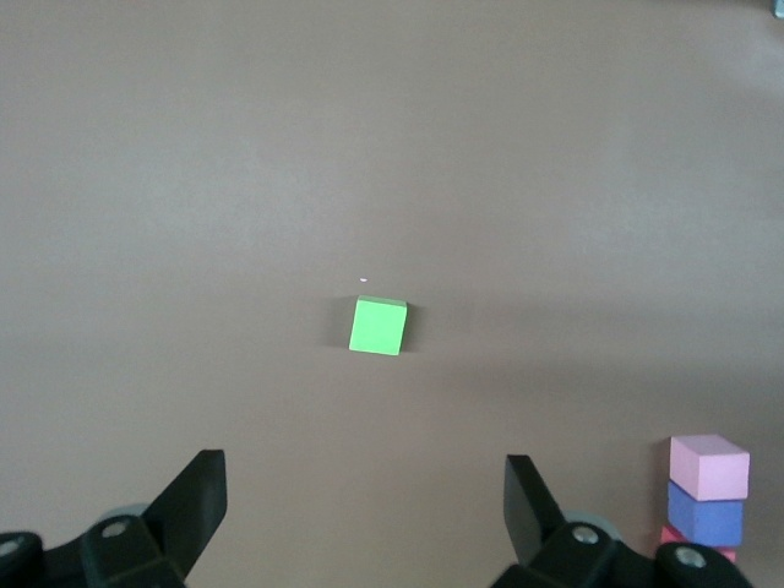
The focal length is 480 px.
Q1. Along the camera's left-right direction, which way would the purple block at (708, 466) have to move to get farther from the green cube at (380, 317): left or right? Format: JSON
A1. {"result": "right"}

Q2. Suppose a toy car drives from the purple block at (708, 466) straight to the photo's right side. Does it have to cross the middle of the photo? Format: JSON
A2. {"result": "no"}

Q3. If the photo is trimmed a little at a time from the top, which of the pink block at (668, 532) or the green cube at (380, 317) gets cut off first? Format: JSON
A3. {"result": "the green cube"}

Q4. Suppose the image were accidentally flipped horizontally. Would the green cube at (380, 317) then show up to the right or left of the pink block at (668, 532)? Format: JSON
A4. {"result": "right"}

